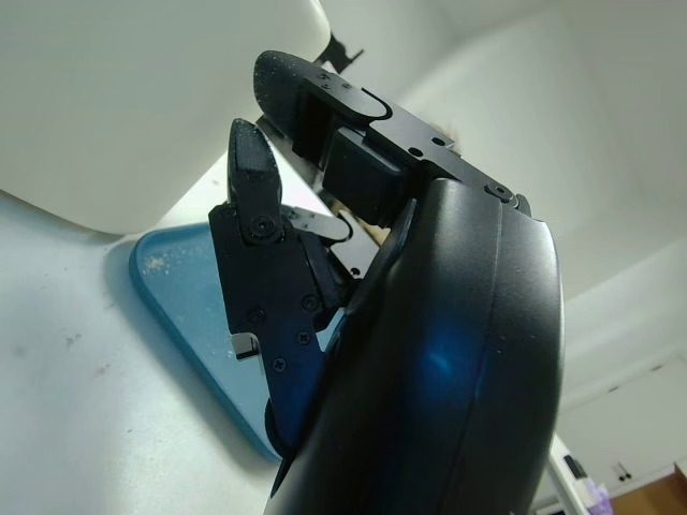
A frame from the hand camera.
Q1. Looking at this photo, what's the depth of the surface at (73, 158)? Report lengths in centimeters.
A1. 15.4 centimeters.

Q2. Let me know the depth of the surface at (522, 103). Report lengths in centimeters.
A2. 336.1 centimeters.

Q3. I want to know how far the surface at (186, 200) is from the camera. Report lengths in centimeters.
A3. 27.8 centimeters.

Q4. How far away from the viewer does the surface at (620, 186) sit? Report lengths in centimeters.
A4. 324.3 centimeters.

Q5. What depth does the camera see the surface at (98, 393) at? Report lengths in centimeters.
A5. 14.2 centimeters.

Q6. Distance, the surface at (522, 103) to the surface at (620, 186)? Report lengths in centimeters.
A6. 130.9 centimeters.

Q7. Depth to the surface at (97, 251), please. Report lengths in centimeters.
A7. 18.1 centimeters.

